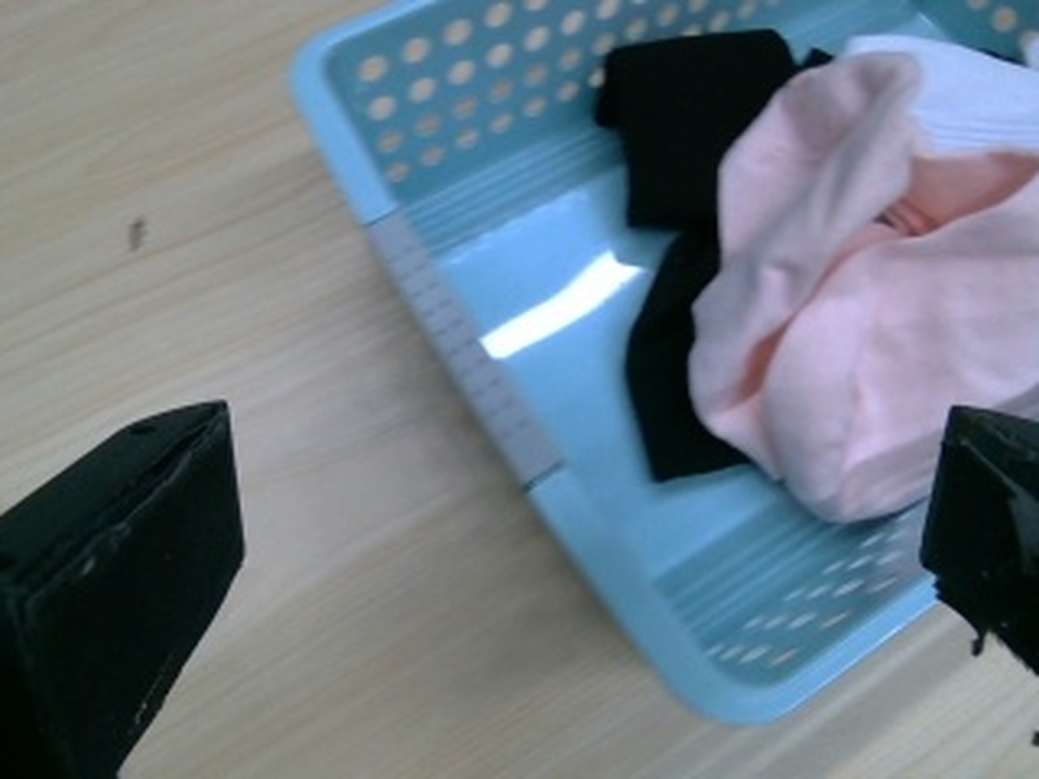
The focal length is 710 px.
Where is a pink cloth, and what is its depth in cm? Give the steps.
Location: (878, 306)
Opposite edges: (723, 170), (1024, 411)
Size in the image = √((1024 - 723)² + (411 - 170)²) = 386 px
True size ≈ 12.4 cm
Depth = focal length × true size / size in the image = 710 × 12.4 / 386 = 22.8 cm
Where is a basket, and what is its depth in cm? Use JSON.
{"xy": [758, 595], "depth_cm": 22.4}
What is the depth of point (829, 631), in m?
0.154
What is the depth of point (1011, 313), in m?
0.205
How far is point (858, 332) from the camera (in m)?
0.220
